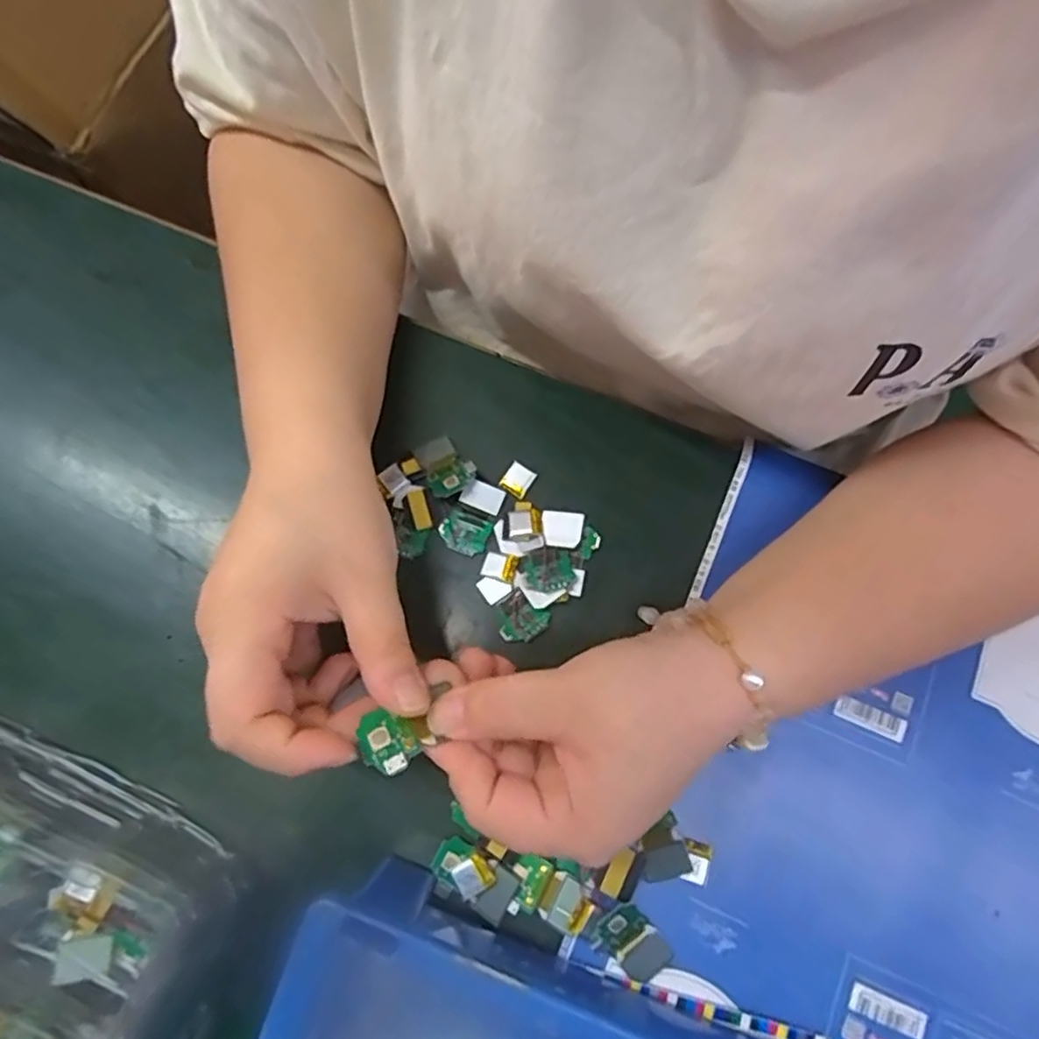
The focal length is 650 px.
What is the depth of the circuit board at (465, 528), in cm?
33.6
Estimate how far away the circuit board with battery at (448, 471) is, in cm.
34.1
